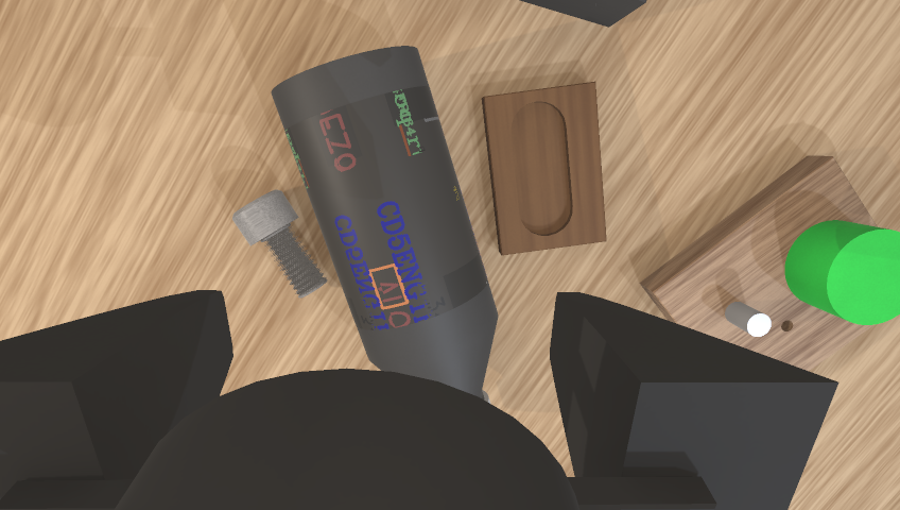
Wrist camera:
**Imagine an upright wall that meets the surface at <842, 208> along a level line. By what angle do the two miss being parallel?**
90 deg

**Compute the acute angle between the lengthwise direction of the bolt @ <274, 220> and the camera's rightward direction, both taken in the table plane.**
60 deg

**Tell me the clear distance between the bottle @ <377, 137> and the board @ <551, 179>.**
1.5 cm

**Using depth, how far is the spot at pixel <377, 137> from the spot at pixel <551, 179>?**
9.3 cm

